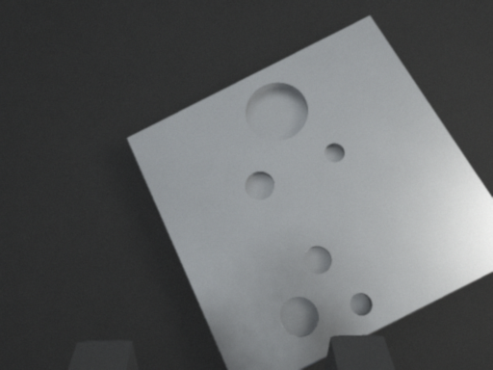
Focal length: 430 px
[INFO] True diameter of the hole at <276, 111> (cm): 2.7
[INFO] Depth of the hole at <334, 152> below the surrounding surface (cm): 0.5
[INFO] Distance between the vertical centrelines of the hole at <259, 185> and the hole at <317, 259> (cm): 3.8
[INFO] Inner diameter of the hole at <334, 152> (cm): 0.8
